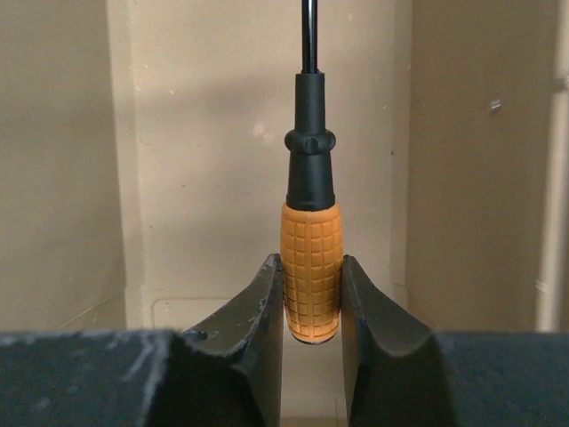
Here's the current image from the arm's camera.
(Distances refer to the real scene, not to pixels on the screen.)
How far would I have to move to get from the point at (112, 39) to the point at (471, 20) in a straight line?
21.0 centimeters
Which object has the greater depth, the point at (262, 351) or the point at (471, 20)?
the point at (471, 20)
Is distance camera to the point at (257, 147) smaller than 17 centimeters? Write 1 for yes and 0 for no.
0
is the camera less than 20 centimeters away from the point at (112, 39)
Write 1 for yes and 0 for no.
0
Is the point at (380, 86) farther from the camera than the point at (470, 176), or is it the other way around?
the point at (380, 86)
Please tell me the depth of the point at (40, 150) as seen from the camera.
18.8 centimeters
Please determine how far apart the point at (40, 150) and the point at (470, 176) are.
19.4 centimeters
Straight-line distance, the point at (257, 147) to the point at (380, 86)?
9.1 centimeters
